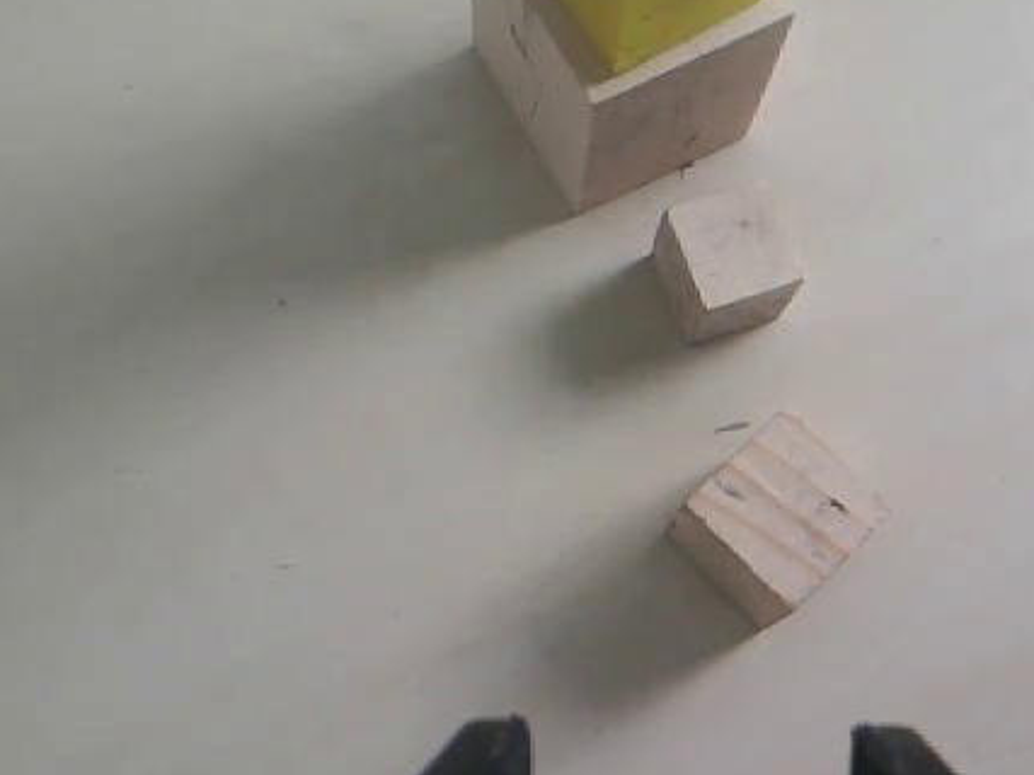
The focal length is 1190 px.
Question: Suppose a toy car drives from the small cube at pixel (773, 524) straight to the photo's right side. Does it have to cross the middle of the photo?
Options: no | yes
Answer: no

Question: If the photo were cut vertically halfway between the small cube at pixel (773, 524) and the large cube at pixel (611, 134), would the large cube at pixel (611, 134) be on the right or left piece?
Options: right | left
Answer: left

